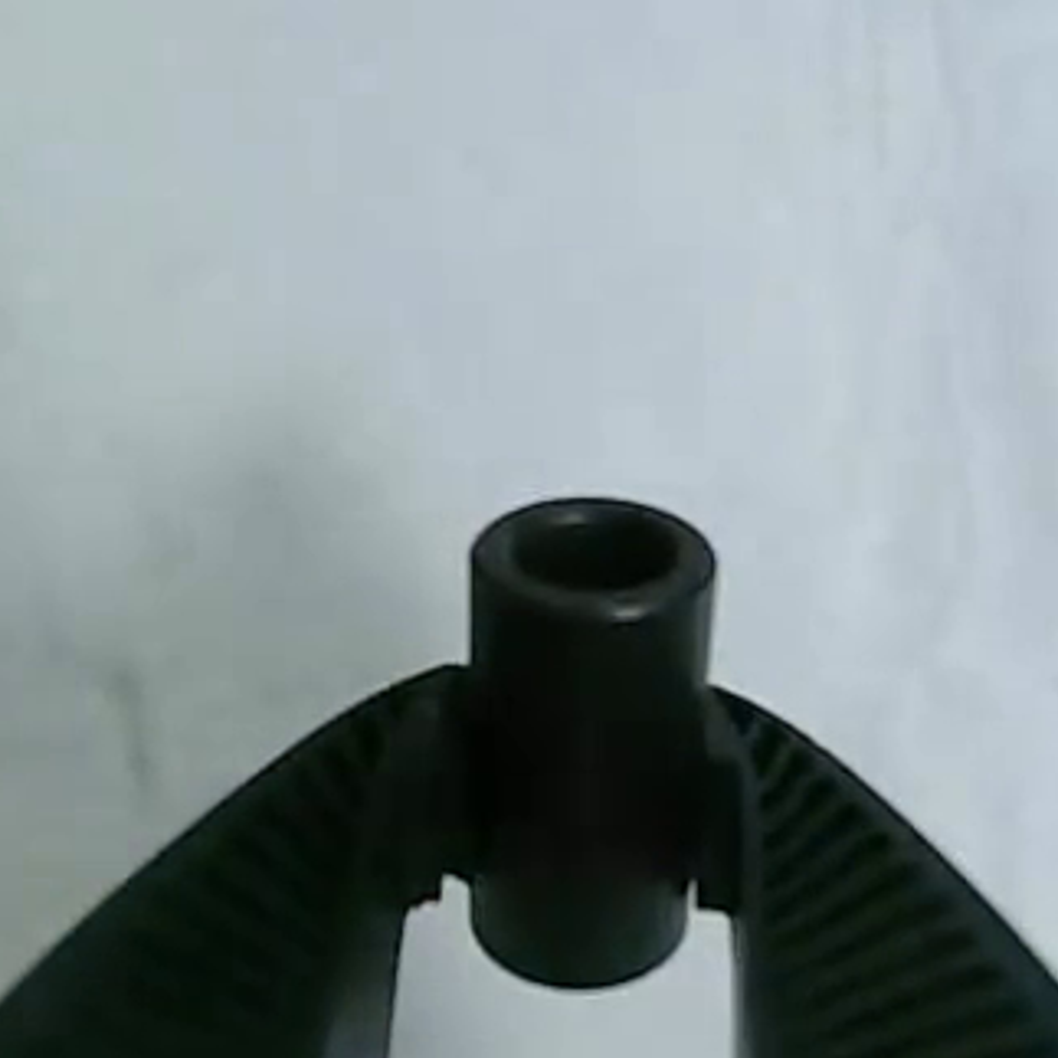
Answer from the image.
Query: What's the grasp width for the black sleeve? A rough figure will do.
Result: 1 in
